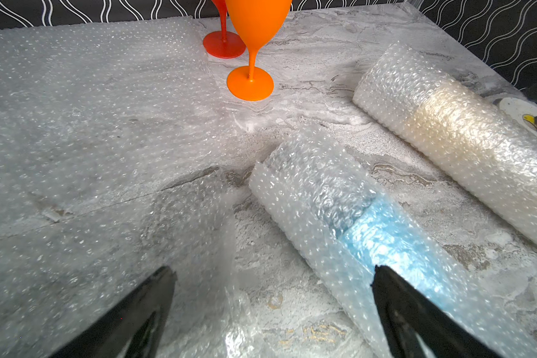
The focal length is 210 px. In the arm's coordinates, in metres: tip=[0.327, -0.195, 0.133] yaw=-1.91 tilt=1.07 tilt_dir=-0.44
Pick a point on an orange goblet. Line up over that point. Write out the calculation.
Orange goblet: pixel (258, 6)
Spot straight below the gripper: (256, 297)
Error right in the image ≈ -0.019 m
Error up in the image ≈ 0.231 m
Image right, in the arm's axes = (cos(yaw), sin(yaw)) = (cos(-1.91), sin(-1.91)) = (-0.333, -0.943)
Image up, in the arm's axes = (-sin(yaw), cos(yaw)) = (0.943, -0.333)
Move = error right · image right + error up · image up = -0.019 · (-0.333, -0.943) + 0.231 · (0.943, -0.333) = (0.224, -0.059) m
New position = tip + move = (0.327, -0.195) + (0.224, -0.059) = (0.551, -0.254) m
Length of the move = √(0.224² + (-0.059)²) = 0.232 m
Lined up before moving (within 0.02 m)? 0.232 ≥ 0.02, so no
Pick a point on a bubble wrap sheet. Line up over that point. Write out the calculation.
Bubble wrap sheet: pixel (493, 157)
Spot straight below the gripper: (256, 297)
Error right in the image ≈ 0.277 m
Error up in the image ≈ 0.134 m
Image right, in the arm's axes = (cos(yaw), sin(yaw)) = (cos(-1.91), sin(-1.91)) = (-0.333, -0.943)
Image up, in the arm's axes = (-sin(yaw), cos(yaw)) = (0.943, -0.333)
Move = error right · image right + error up · image up = 0.277 · (-0.333, -0.943) + 0.134 · (0.943, -0.333) = (0.034, -0.306) m
New position = tip + move = (0.327, -0.195) + (0.034, -0.306) = (0.361, -0.501) m
Length of the move = √(0.034² + (-0.306)²) = 0.308 m
Lined up before moving (within 0.02 m)? 0.308 ≥ 0.02, so no
